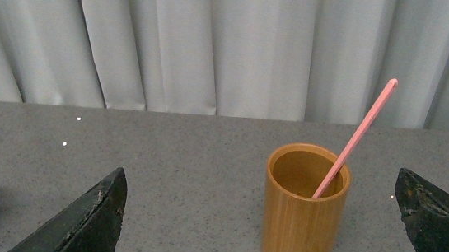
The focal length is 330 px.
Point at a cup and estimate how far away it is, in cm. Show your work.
Position in the image: (301, 224)
Edges: (264, 209), (341, 214)
Size in pixels = sqrt((341 - 264)**2 + (214 - 209)**2) = 77 px
Physical size ~ 7.5 cm
Distance = focal length * physical size / size in pixels = 330 * 7.5 / 77 = 32.1 cm
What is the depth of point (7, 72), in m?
0.659
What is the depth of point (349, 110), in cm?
61.6
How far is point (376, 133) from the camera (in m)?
0.593
